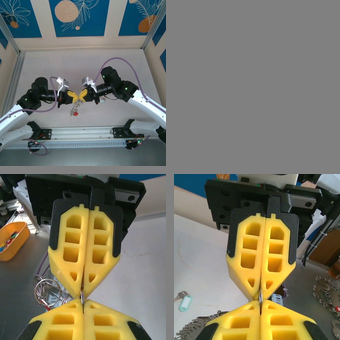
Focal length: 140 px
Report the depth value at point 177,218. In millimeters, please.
~671 mm
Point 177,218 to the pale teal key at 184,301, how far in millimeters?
~468 mm
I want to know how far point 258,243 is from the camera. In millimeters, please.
~97 mm
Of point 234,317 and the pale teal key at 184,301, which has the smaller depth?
point 234,317
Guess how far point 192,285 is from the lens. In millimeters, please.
~428 mm
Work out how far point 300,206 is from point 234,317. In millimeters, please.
~108 mm
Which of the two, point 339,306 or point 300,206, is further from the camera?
point 339,306
